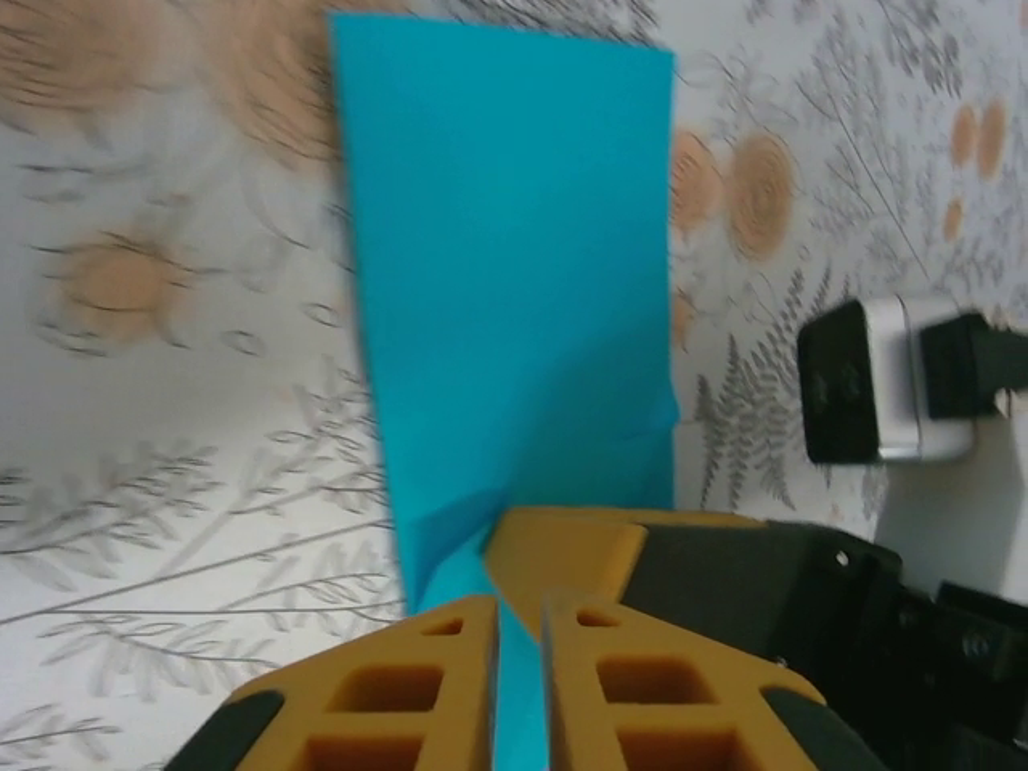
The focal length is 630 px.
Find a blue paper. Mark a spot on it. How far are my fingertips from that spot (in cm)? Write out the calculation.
Where the fingertips would meet: pixel (520, 621), depth ≈ 9.3 cm
Blue paper: pixel (514, 273), depth ≈ 14.6 cm
Forward = object depth - fingertip depth = 14.6 - 9.3 = 5.3 cm
Right of the fingertips ≈ 0.0 cm
Down from the fingertips ≈ -6.1 cm
Total distance = sqrt(forward^2 + right^2 + down^2) = sqrt(5.3^2 + 0.0^2 + (-6.1)^2) = 8.1 cm
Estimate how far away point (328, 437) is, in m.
0.13
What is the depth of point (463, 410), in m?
0.14
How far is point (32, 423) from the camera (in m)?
0.10
